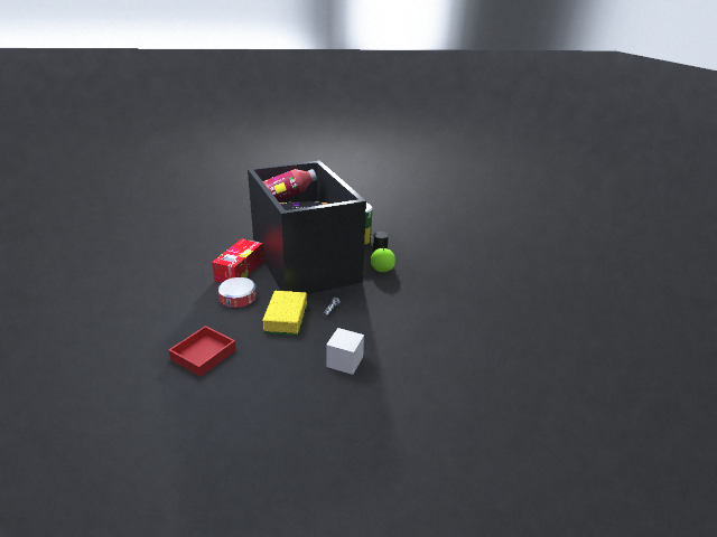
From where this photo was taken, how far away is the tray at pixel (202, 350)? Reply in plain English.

The depth is 98 centimetres.

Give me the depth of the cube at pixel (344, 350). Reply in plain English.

The depth is 91 centimetres.

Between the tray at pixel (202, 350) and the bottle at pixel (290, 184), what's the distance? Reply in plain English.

Somewhere around 48 centimetres.

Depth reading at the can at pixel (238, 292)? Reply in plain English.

Roughly 110 centimetres.

